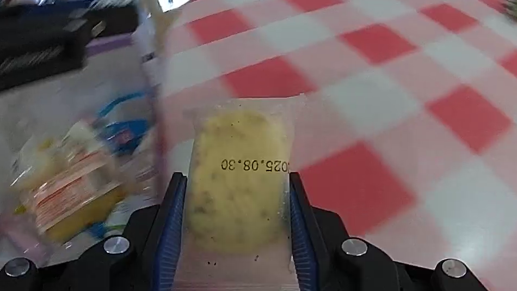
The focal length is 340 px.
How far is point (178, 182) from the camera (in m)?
0.114
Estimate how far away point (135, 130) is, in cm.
39.0
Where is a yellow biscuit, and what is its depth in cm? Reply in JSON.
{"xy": [239, 176], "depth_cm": 11.8}
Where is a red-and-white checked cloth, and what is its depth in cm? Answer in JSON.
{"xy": [456, 129], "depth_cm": 19.5}
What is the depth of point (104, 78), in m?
0.414
